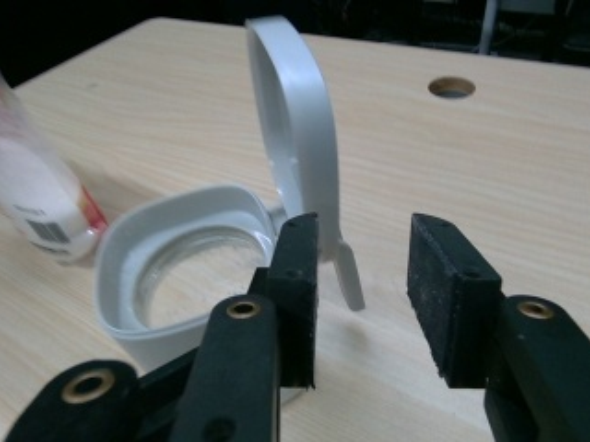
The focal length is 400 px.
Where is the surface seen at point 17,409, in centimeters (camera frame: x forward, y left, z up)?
(25.0, 16.2, -11.2)

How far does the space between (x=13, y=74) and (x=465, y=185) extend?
1.316 meters

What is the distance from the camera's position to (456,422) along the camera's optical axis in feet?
0.657

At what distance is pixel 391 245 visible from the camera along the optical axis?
11.25 inches

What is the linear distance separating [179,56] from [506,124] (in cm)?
44.1

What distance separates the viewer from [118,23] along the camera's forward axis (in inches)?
54.31

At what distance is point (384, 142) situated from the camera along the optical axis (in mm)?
371

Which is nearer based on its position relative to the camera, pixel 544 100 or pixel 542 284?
pixel 542 284

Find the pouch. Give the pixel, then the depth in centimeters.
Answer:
(2,174), 25.5 centimeters

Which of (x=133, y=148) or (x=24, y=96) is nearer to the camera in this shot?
(x=133, y=148)

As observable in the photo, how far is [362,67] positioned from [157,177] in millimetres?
271

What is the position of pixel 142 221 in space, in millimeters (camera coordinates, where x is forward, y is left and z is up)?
(196, 71, 0)

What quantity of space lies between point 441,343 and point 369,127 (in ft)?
1.100

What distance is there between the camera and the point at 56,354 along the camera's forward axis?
0.892 ft

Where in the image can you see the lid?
(299, 118)

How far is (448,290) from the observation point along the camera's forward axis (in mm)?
74

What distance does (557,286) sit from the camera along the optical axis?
24.1cm

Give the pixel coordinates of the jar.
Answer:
(168, 267)

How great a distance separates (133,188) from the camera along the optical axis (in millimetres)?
382

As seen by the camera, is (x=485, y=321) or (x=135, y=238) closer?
(x=485, y=321)
